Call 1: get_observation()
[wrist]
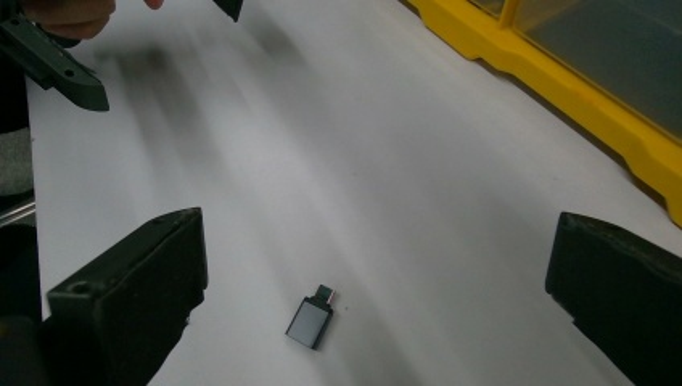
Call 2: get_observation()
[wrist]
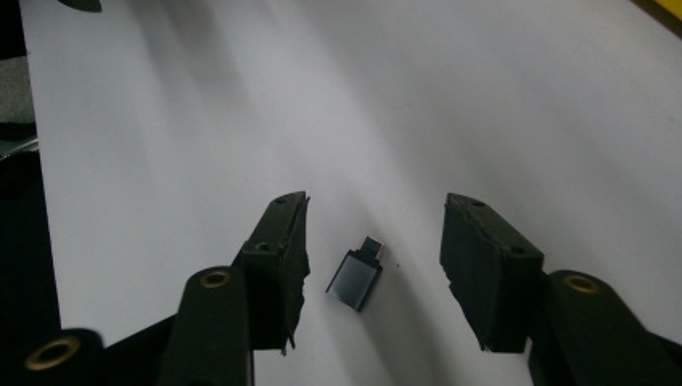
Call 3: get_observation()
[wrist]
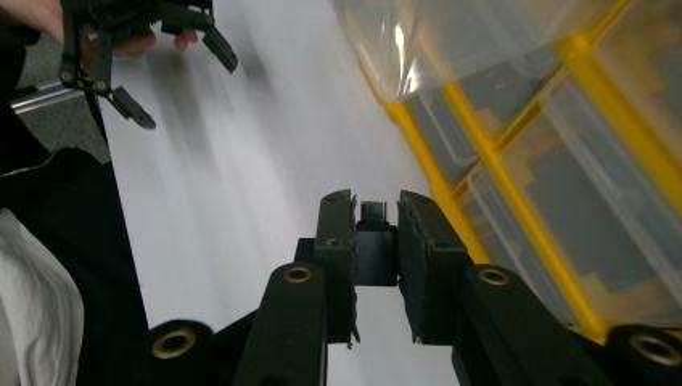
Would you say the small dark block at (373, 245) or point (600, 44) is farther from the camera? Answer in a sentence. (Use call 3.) Of the small dark block at (373, 245) and point (600, 44), the one with the larger depth is point (600, 44).
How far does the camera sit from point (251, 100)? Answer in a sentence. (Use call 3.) Relative to the camera, point (251, 100) sits at a depth of 38.4 centimetres.
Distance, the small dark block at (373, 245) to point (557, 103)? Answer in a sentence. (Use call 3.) From the small dark block at (373, 245) to point (557, 103) it is 12.8 centimetres.
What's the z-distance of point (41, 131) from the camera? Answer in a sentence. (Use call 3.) Looking through the camera, point (41, 131) is about 111.4 centimetres away.
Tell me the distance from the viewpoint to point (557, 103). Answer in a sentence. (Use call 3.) The range from the camera to point (557, 103) is 16.2 centimetres.
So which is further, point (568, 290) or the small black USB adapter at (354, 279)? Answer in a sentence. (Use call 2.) Between point (568, 290) and the small black USB adapter at (354, 279), the more distant from the lens is the small black USB adapter at (354, 279).
